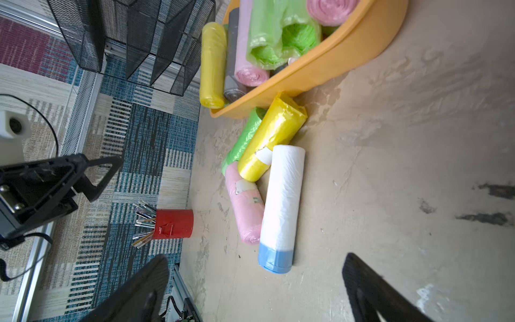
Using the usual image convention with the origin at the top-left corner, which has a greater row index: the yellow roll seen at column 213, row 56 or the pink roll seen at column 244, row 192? The pink roll.
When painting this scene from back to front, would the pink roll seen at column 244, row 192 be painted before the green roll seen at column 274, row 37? Yes.
